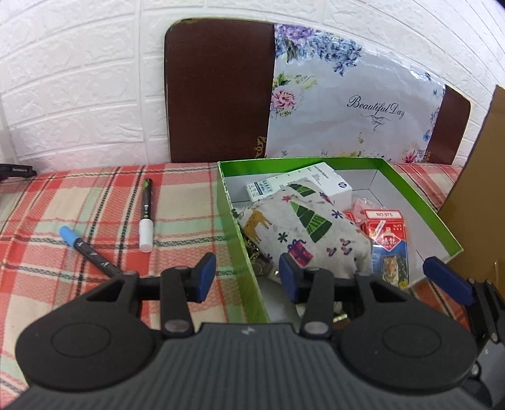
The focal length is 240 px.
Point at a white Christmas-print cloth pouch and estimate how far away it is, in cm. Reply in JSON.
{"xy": [302, 226], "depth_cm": 19.6}
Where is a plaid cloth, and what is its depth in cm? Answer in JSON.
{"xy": [79, 202], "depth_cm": 29.4}
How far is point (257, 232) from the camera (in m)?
0.199
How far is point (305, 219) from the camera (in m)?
0.199
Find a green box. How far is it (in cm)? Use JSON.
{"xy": [419, 207], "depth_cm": 27.2}
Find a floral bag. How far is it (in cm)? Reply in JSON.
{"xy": [349, 100], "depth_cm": 37.7}
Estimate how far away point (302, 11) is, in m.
0.280
